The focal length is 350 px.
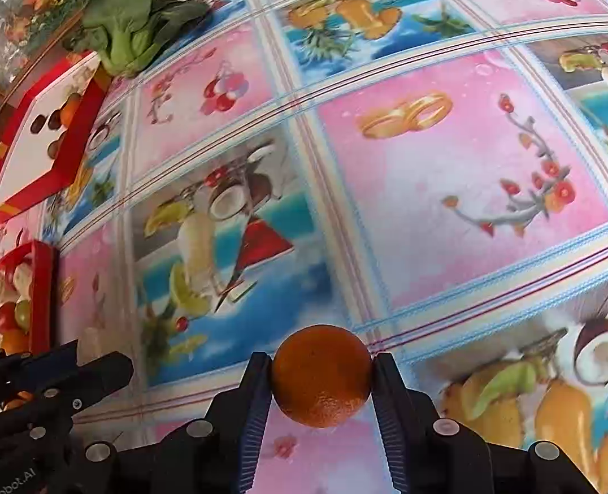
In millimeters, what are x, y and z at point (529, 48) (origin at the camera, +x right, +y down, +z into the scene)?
(143, -133, 164)

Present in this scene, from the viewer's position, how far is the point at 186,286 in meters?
0.190

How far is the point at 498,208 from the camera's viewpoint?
0.471 ft

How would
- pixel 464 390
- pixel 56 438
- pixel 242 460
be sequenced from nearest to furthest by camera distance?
pixel 242 460 < pixel 56 438 < pixel 464 390

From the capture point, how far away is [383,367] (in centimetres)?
10.5

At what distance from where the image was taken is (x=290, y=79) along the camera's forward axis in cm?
21.6

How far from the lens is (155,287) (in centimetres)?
19.9

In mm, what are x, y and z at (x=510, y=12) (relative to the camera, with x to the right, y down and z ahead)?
(147, -177, 179)

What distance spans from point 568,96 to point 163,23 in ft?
1.170

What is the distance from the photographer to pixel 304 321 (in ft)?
0.521

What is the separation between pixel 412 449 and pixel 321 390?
0.132 feet

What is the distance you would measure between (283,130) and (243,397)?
0.157 m

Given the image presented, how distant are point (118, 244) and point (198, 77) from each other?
15.0 centimetres

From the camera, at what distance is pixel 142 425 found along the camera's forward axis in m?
0.172

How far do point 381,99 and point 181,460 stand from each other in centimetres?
19.4

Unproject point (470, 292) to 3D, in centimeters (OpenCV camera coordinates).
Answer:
(7.2, 1.9, 13.7)

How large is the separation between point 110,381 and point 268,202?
0.123 metres

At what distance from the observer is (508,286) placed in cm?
13.1

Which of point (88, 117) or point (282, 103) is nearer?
point (282, 103)

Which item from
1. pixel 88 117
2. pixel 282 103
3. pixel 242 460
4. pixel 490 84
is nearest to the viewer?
pixel 242 460

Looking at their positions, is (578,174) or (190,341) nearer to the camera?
(578,174)

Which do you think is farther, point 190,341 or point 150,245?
point 150,245

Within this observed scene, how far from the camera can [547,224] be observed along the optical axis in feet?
0.435
